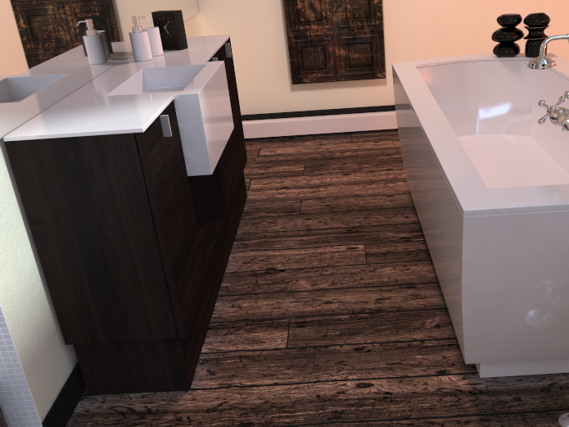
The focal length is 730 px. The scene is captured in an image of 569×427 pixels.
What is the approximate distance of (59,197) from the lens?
200 cm

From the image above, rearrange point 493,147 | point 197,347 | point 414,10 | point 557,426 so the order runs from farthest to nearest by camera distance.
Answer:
1. point 414,10
2. point 493,147
3. point 197,347
4. point 557,426

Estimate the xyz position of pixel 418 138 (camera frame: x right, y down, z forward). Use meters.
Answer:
(0.49, -0.27, 2.61)

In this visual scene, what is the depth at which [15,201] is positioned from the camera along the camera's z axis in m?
2.01

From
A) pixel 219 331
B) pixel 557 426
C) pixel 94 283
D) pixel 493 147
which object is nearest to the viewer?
pixel 557 426

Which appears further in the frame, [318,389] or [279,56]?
[279,56]

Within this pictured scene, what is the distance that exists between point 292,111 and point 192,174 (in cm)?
285

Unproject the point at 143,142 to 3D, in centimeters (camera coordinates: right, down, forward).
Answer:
(-36, -18, 192)

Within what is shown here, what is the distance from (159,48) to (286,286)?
114cm

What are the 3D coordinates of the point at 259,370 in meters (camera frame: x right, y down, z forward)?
(-0.08, 0.51, 2.35)

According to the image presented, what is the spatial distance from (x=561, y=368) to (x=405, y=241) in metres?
1.17

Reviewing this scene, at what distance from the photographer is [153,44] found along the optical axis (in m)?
3.09

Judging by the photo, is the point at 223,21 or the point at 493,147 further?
the point at 223,21

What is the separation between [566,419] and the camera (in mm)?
1951

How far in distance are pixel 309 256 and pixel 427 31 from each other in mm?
2407

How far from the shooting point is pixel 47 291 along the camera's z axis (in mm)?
2159

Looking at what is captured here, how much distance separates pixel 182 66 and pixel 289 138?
221 cm

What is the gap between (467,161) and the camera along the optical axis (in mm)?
2045

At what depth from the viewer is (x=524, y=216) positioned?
1703 millimetres

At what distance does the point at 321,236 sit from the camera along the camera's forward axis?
10.9 feet

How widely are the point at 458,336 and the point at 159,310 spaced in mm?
897

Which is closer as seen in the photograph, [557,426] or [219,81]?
[557,426]

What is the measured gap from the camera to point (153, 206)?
2.00 meters
